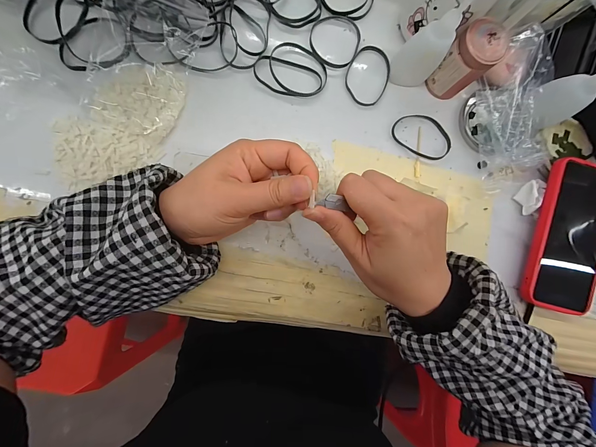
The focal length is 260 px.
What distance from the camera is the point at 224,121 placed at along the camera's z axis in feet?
0.895

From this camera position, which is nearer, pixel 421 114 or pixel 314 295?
pixel 314 295

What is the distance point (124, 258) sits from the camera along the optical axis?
17.1cm

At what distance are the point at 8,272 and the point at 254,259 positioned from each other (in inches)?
7.00

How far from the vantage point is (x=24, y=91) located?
24.3 centimetres

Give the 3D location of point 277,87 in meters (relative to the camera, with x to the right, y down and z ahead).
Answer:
(-0.021, -0.144, 0.274)

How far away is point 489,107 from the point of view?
292 millimetres

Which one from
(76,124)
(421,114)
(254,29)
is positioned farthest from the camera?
(421,114)

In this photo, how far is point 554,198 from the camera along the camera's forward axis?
0.284 m

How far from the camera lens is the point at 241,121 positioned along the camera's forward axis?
27.6cm

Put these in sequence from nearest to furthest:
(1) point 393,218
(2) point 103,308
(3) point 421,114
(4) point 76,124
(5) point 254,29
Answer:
1. (1) point 393,218
2. (2) point 103,308
3. (4) point 76,124
4. (5) point 254,29
5. (3) point 421,114

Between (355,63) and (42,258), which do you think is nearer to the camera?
(42,258)

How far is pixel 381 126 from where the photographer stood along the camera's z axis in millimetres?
292

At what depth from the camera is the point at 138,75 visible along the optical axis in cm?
25.6

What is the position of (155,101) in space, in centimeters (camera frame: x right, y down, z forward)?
(-14.0, -11.9, 25.3)

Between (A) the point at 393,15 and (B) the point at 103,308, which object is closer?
(B) the point at 103,308

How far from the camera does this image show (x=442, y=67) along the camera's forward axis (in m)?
0.273

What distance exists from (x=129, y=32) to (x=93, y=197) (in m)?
0.184

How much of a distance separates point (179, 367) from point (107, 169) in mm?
354

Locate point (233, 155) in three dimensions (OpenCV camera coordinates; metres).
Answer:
(-0.047, -0.049, 0.187)

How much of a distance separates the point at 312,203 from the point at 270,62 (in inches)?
7.35

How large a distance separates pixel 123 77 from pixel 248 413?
463 mm

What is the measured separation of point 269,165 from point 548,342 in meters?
0.282
